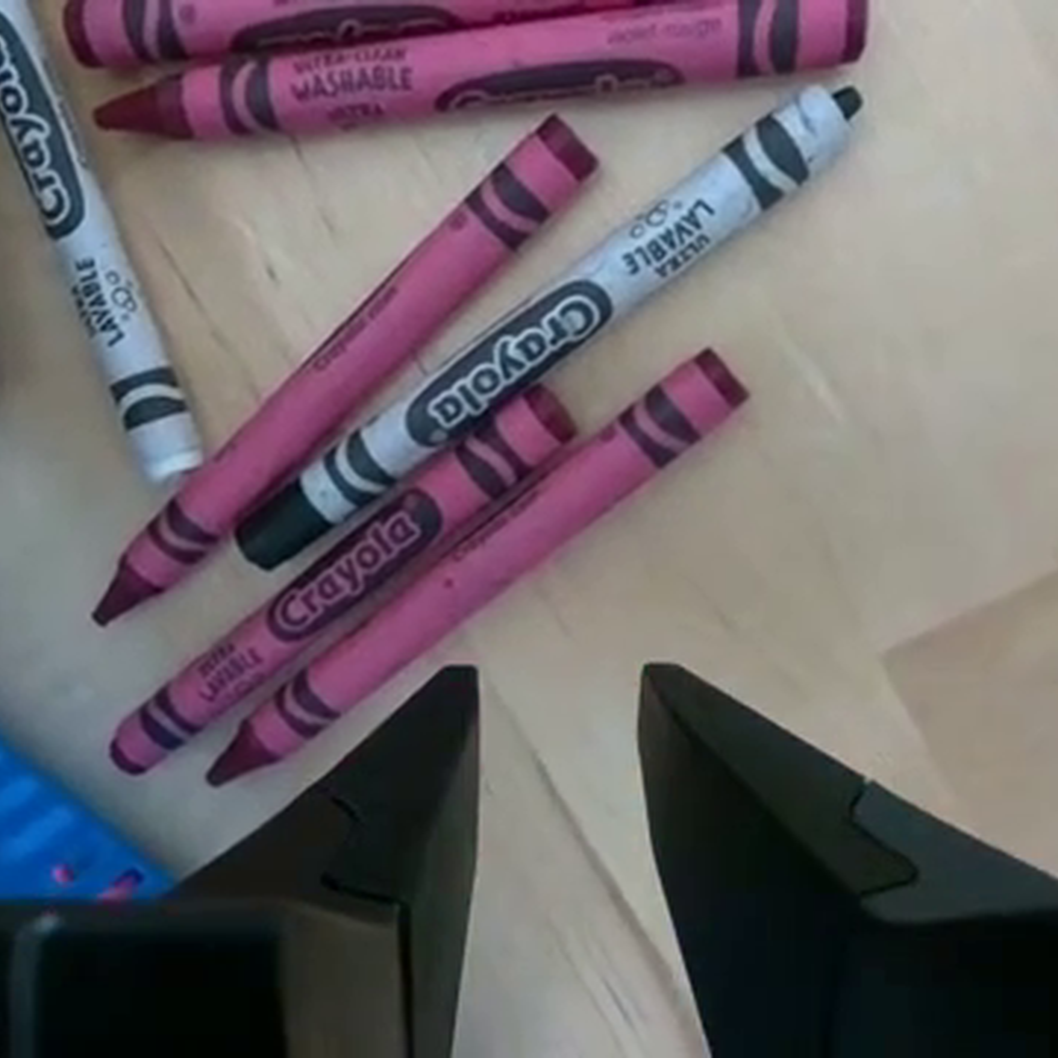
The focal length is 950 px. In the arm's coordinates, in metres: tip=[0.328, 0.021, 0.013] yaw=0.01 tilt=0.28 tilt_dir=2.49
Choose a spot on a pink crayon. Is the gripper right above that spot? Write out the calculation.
Pink crayon: pixel (683, 409)
Spot straight below the gripper: (593, 652)
Offset right in the picture ≈ 0.010 m
Offset up in the picture ≈ 0.032 m
Picture right, in the arm's axes = (cos(yaw), sin(yaw)) = (cos(0.01), sin(0.01)) = (1.000, 0.010)
Picture up, in the arm's axes = (-sin(yaw), cos(yaw)) = (-0.010, 1.000)
Move = offset right × picture right + offset up × picture up = 0.010 × (1.000, 0.010) + 0.032 × (-0.010, 1.000) = (0.010, 0.032) m
New position = tip + move = (0.328, 0.021) + (0.010, 0.032) = (0.338, 0.053) m
Distance to move = √(0.010² + 0.032²) = 0.034 m
Lined up (within 0.02 m)? 0.034 ≥ 0.02, so no
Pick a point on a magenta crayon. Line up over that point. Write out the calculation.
Magenta crayon: pixel (495, 459)
Spot straight below the gripper: (593, 652)
Offset right in the picture ≈ -0.013 m
Offset up in the picture ≈ 0.025 m
Picture right, in the arm's axes = (cos(yaw), sin(yaw)) = (cos(0.01), sin(0.01)) = (1.000, 0.010)
Picture up, in the arm's axes = (-sin(yaw), cos(yaw)) = (-0.010, 1.000)
Move = offset right × picture right + offset up × picture up = -0.013 × (1.000, 0.010) + 0.025 × (-0.010, 1.000) = (-0.013, 0.025) m
New position = tip + move = (0.328, 0.021) + (-0.013, 0.025) = (0.315, 0.046) m
Distance to move = √((-0.013)² + 0.025²) = 0.028 m
Lined up before the move (within 0.02 m)? 0.028 ≥ 0.02, so no
